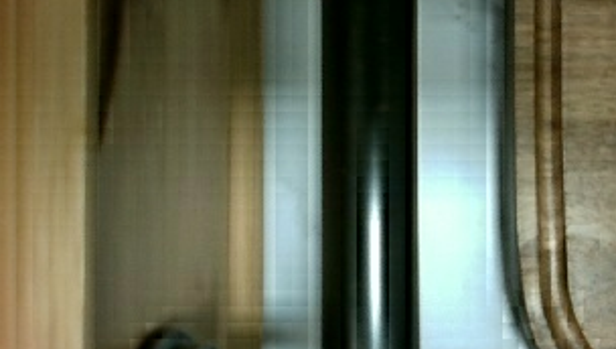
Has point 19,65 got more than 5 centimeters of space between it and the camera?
Yes.
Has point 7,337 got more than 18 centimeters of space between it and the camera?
No.
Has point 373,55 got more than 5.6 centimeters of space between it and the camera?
Yes.
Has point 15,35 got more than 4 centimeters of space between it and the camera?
Yes.
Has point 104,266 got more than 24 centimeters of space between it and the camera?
No.
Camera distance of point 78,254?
Its depth is about 9.6 centimeters.
